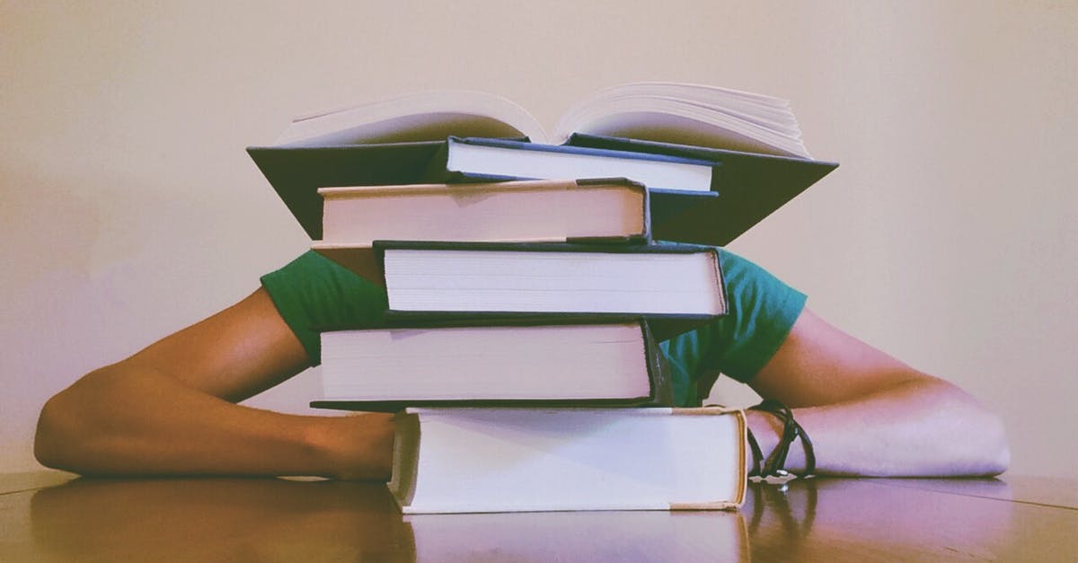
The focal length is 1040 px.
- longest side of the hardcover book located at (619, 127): 30.5 centimetres
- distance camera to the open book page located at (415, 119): 52.9 centimetres
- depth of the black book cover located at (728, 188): 57.0 centimetres
